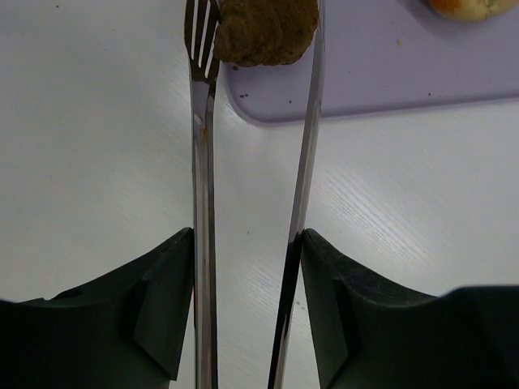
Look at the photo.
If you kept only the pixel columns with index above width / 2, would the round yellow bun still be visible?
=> Yes.
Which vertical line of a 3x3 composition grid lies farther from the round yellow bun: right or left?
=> Left.
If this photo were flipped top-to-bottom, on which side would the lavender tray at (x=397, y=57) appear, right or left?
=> Right.
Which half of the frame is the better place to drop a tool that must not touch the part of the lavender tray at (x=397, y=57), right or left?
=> Left.
